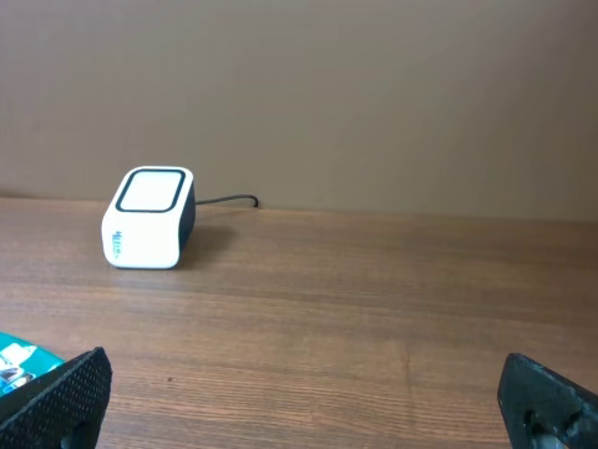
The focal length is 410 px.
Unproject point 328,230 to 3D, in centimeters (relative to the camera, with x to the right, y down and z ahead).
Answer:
(4.2, 0.8, 57.7)

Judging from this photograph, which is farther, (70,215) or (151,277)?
(70,215)

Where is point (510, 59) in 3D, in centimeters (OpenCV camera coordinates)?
(27.5, -21.5, 51.7)

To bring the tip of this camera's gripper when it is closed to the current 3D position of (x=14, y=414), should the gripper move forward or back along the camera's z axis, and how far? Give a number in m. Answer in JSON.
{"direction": "back", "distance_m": 0.029}

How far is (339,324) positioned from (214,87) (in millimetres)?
376

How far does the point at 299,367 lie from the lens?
340 mm

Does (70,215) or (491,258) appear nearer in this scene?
(491,258)

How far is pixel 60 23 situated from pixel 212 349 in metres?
0.50

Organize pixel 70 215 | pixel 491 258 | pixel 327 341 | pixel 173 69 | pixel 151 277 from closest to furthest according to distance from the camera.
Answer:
pixel 327 341, pixel 151 277, pixel 491 258, pixel 173 69, pixel 70 215

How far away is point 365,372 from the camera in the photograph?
0.34 meters

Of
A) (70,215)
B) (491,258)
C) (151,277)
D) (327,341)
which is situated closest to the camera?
(327,341)

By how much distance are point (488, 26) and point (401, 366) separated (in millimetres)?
431

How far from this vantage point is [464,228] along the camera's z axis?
581mm

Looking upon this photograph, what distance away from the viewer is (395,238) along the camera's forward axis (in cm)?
55.5

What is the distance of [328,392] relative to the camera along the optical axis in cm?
31.6

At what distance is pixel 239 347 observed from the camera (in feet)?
1.18

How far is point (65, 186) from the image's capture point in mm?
667

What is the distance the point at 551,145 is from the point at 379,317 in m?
0.38

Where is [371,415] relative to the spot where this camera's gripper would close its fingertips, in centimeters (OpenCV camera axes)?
(5.3, 10.7, 20.2)

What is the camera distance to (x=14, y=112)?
2.022 feet

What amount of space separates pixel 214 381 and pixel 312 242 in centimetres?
25.3

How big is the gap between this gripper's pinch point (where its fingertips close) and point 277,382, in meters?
0.25

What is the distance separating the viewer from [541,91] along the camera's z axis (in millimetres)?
531

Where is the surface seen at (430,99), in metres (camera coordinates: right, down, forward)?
(0.181, -0.172, 0.549)

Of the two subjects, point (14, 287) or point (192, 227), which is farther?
point (192, 227)

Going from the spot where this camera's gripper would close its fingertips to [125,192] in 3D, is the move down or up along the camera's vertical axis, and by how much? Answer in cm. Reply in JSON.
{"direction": "up", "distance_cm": 7.3}

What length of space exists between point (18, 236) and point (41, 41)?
27.2cm
